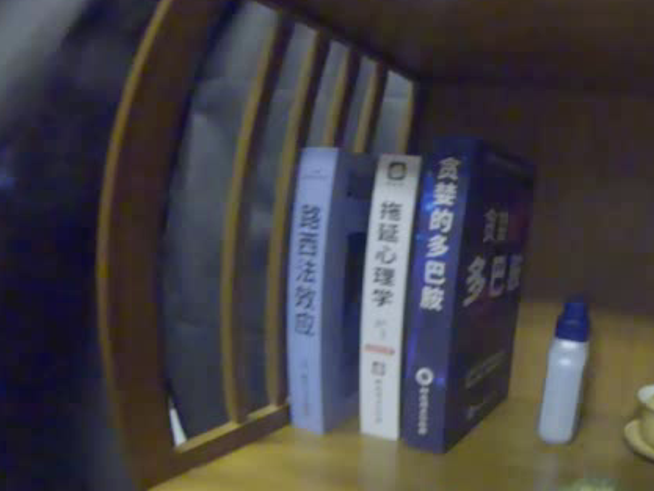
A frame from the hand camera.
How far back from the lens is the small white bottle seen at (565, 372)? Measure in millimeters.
364 millimeters
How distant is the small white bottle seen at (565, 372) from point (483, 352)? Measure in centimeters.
7.6 centimeters
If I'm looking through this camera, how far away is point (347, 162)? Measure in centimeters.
40.3 centimeters
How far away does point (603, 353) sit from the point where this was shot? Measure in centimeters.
42.9 centimeters
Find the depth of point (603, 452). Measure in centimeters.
34.1 centimeters
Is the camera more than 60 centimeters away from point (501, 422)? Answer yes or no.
no
